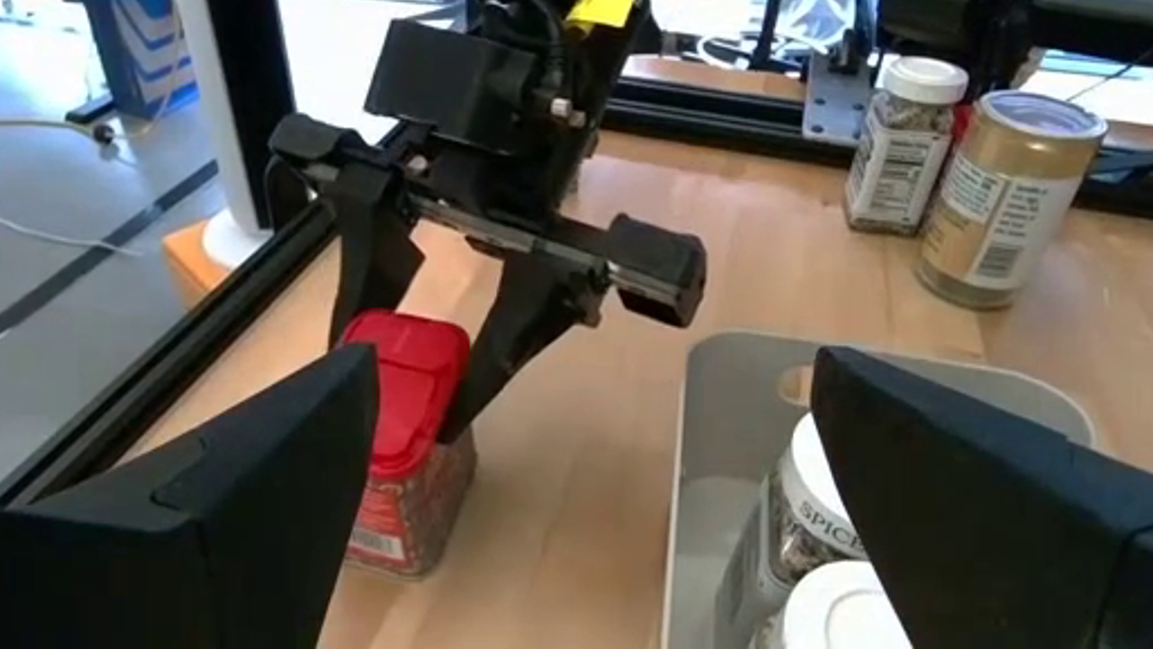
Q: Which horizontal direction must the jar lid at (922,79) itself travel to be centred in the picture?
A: left
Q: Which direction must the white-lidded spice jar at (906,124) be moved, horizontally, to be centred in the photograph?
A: left
